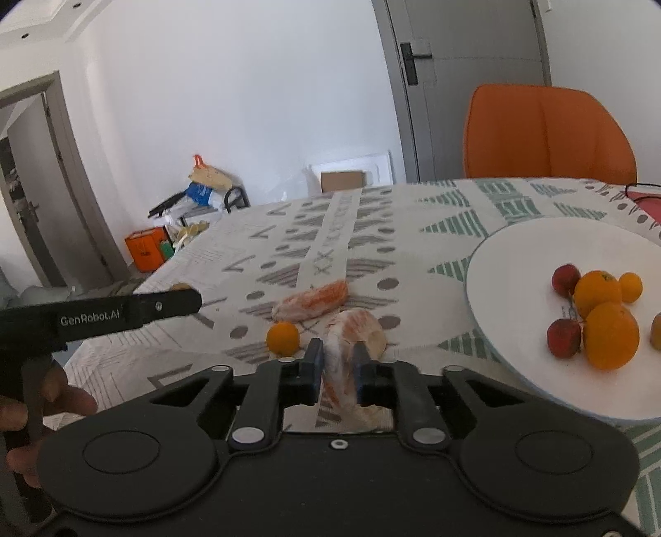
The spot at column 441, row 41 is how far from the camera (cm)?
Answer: Around 115 cm.
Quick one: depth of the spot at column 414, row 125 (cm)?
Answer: The camera is 144 cm from the spot at column 414, row 125.
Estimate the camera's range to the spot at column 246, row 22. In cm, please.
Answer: The spot at column 246, row 22 sits about 124 cm away.
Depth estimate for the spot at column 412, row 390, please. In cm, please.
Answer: Close to 8 cm.
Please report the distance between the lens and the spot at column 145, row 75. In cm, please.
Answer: The depth is 146 cm.
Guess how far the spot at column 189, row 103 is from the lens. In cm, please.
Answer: Somewhere near 157 cm.
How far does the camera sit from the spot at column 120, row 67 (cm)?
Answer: Depth: 143 cm.
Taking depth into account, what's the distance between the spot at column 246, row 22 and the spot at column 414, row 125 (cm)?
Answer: About 113 cm, straight-line.
